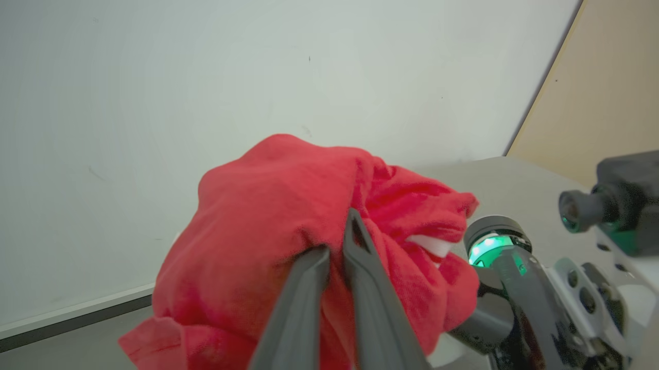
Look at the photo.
> What depth does the camera see the point at (58, 331) at in cm? Leave out the unit.
50
> How far apart are the point at (129, 181) and the clothing at pixel (267, 205) in real space, point to point in cm? Leave out the unit.
51
> From this vantage point, how far off is the point at (125, 113) in cm? Leave out the unit.
41
> What distance is the clothing at pixel (267, 205) from the camera at in cm? Leave out the unit.
9
> What's the distance from my viewpoint to the point at (327, 207) in cm? Leave out the unit.
9
> Is the point at (124, 284) set back farther from the camera than the point at (530, 56)? (Y/N)
N
> Please report the distance between the lens and the point at (129, 181). Use cm. Leave out the unit.
46
> distance from camera to the point at (297, 263) in cm? Leave out the unit.
8
